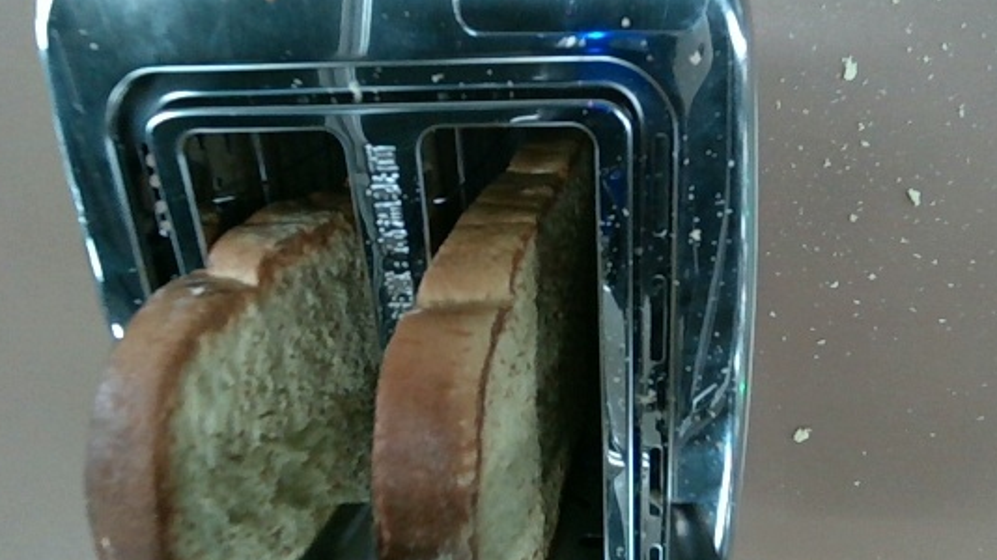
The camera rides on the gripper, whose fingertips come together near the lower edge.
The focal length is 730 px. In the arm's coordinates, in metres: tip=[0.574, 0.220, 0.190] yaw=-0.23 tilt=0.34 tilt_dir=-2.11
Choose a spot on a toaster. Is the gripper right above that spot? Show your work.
Toaster: pixel (286, 14)
Spot straight below the gripper: (518, 533)
Error right in the picture ≈ -0.042 m
Error up in the picture ≈ 0.111 m
Picture right, in the arm's axes = (cos(yaw), sin(yaw)) = (cos(-0.23), sin(-0.23)) = (0.974, -0.228)
Picture up, in the arm's axes = (-sin(yaw), cos(yaw)) = (0.228, 0.974)
Move = error right * picture right + error up * picture up = -0.042 * (0.974, -0.228) + 0.111 * (0.228, 0.974) = (-0.016, 0.118) m
New position = tip + move = (0.574, 0.220) + (-0.016, 0.118) = (0.558, 0.338) m
Distance to move = sqrt((-0.016)^2 + 0.118^2) = 0.119 m
Lined up (within 0.02 m)? 0.119 >= 0.02, so no
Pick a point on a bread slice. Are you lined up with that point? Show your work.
Bread slice: pixel (232, 409)
Spot straight below the gripper: (518, 533)
Error right in the picture ≈ -0.056 m
Error up in the picture ≈ 0.037 m
Picture right, in the arm's axes = (cos(yaw), sin(yaw)) = (cos(-0.23), sin(-0.23)) = (0.974, -0.228)
Picture up, in the arm's axes = (-sin(yaw), cos(yaw)) = (0.228, 0.974)
Move = error right * picture right + error up * picture up = -0.056 * (0.974, -0.228) + 0.037 * (0.228, 0.974) = (-0.046, 0.049) m
New position = tip + move = (0.574, 0.220) + (-0.046, 0.049) = (0.528, 0.269) m
Distance to move = sqrt((-0.046)^2 + 0.049^2) = 0.067 m
Lined up (within 0.02 m)? 0.067 >= 0.02, so no
